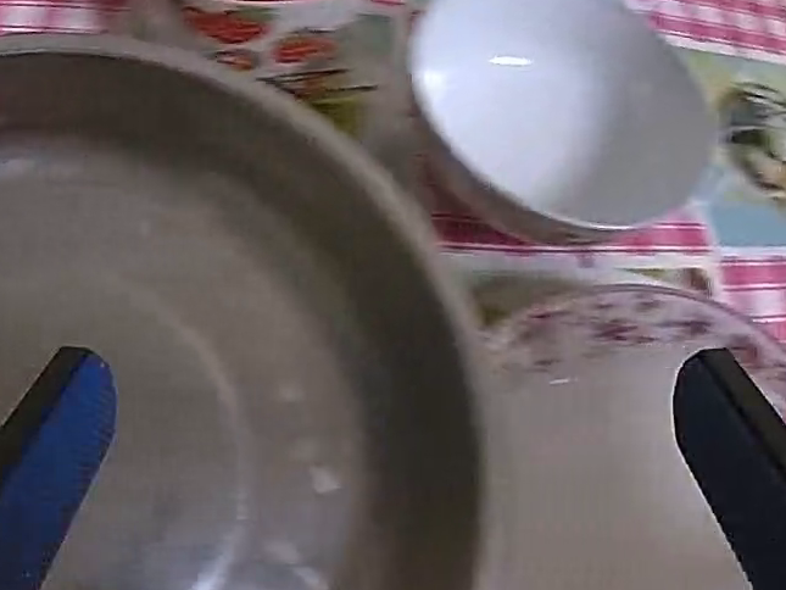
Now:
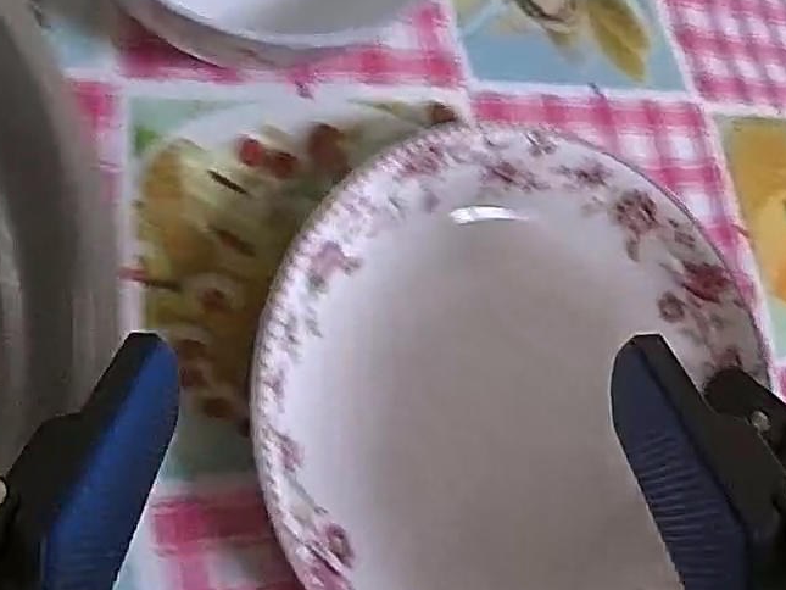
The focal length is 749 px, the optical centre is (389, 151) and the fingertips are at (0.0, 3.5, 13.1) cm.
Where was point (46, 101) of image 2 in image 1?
[434, 285]
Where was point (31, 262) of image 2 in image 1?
[403, 413]
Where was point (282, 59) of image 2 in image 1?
[595, 243]
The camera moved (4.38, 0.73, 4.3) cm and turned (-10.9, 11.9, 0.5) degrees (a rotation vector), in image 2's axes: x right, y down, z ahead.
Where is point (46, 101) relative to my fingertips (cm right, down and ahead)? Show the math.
Same point in image 1: (434, 285)
Lens distortion: too large to triangulate
Depth by eye ≈ 14.5 cm
Right of the camera ≈ -7.2 cm
Down from the camera ≈ -1.0 cm
From the fingertips = (right, down, depth) - fingertips = (-7.2, -1.0, 14.5) - (0.0, 3.5, 13.1) = (-7.2, -4.5, 1.4) cm
If I closed now, would that point be between the fingertips? no
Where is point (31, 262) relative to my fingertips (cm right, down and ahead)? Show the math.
Same point in image 1: (403, 413)
Lens distortion: too large to triangulate
Depth by eye ≈ 14.8 cm
Right of the camera ≈ -7.8 cm
Down from the camera ≈ 2.4 cm
From the fingertips = (right, down, depth) - fingertips = (-7.8, 2.4, 14.8) - (0.0, 3.5, 13.1) = (-7.8, -1.1, 1.7) cm
If I closed now, would that point be between the fingertips? no
